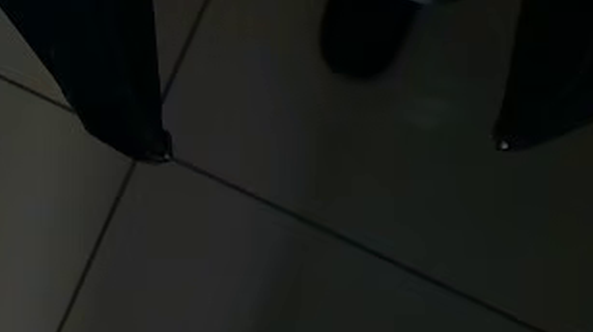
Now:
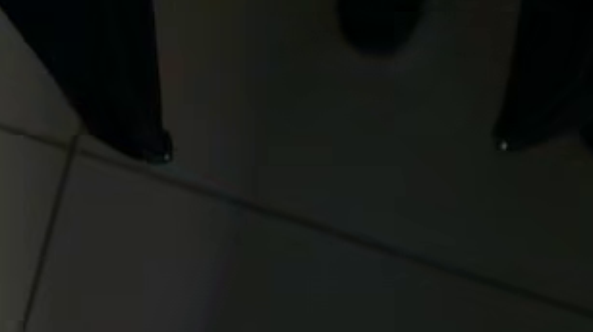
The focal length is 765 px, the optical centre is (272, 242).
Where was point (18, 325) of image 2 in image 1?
[59, 312]
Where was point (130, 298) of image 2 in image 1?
[176, 300]
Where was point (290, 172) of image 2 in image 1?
[355, 194]
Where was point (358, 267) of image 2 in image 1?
[411, 299]
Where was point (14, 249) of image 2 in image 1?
[67, 236]
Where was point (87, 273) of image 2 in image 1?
[137, 268]
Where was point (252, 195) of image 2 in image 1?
[313, 212]
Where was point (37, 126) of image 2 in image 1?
hidden
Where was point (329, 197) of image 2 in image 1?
[390, 224]
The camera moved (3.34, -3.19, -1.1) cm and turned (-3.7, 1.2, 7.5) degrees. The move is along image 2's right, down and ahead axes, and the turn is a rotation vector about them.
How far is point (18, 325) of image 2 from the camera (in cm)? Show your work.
In image 1: (59, 312)
Lens distortion: small
Corrected for the turn = (59, 312) rotated by (3.7, -1.2, -7.5) degrees = (51, 291)
Parallax in y = 291 - 325 = -34 px
Pixels from centre = 291 - 242 = 49 px
Depth = (focal length * move down - pixels from centre * move ahead) / parallax = (765 * (-3.19) - 49 * (-1.1)) / (-34) = (-2440.35 - (-53.9)) / (-34) = -2386.45 / (-34) = 70.2 cm
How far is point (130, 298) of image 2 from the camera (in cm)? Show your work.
In image 1: (176, 300)
Lens distortion: small
Corrected for the turn = (176, 300) rotated by (3.7, -1.2, -7.5) degrees = (165, 264)
Parallax in x = 165 - 130 = 35 px
Pixels from centre = 165 - 272 = -107 px
Depth = (focal length * move right - pixels from centre * move ahead) / parallax = (765 * 3.34 - (-107) * (-1.1)) / 35 = (2555.1 - 117.7) / 35 = 2437.4 / 35 = 69.6 cm
